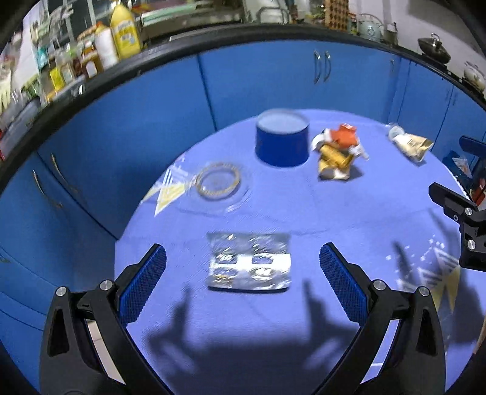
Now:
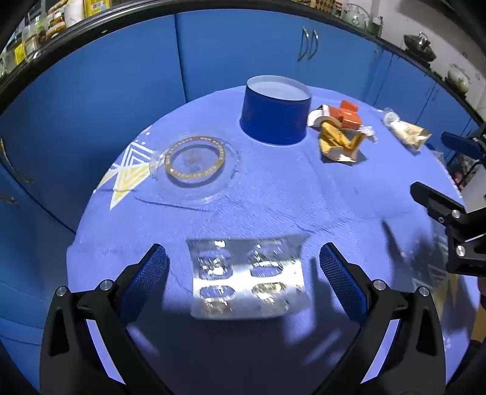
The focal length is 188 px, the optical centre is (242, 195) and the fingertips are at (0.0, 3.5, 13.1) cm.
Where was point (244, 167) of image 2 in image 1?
[254, 186]
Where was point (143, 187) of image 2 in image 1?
[180, 200]
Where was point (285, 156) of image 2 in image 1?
[287, 177]
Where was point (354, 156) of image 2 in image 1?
[348, 173]
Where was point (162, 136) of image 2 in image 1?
[194, 161]
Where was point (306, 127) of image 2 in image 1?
[308, 150]
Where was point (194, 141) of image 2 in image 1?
[217, 167]
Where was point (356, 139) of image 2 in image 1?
[348, 158]
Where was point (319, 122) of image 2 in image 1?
[320, 145]
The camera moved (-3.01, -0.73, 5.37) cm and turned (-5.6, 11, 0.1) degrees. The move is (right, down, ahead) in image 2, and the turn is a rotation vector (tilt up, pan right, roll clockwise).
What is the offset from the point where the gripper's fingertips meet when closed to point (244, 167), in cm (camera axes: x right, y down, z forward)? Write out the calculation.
Same point in image 1: (254, 186)
Lens distortion: small
With the camera's turn undone = (254, 186) rotated by (5.6, -11, -0.1) degrees = (218, 167)
Shift in x = 218 - 244 = -26 px
Pixels from centre = 218 - 242 = -24 px
Depth = (focal length * move right - pixels from centre * move ahead) / shift = (188 * (-3.01) - (-24) * 5.37) / (-26) = (-565.88 - (-128.88)) / (-26) = -437 / (-26) = 16.8 cm
Right of the camera = (x - centre x) * depth / focal length = (244 - 242) * 16.8 / 188 = 0.2 cm
Down from the camera = (y - centre y) * depth / focal length = (167 - 195) * 16.8 / 188 = -2.5 cm
From the fingertips = (right, down, depth) - fingertips = (0.2, -2.5, 16.8) - (0.0, 3.5, 13.1) = (0.2, -6.0, 3.7) cm
Between the fingers? no
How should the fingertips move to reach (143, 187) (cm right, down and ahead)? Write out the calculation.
Same point in image 1: (180, 200)
Lens distortion: too large to triangulate
Depth ~ 15.1 cm
Right of the camera ~ -8.8 cm
Down from the camera ~ -0.7 cm
From the fingertips = (right, down, depth) - fingertips = (-8.8, -0.7, 15.1) - (0.0, 3.5, 13.1) = (-8.8, -4.2, 2.0) cm
Between the fingers? no
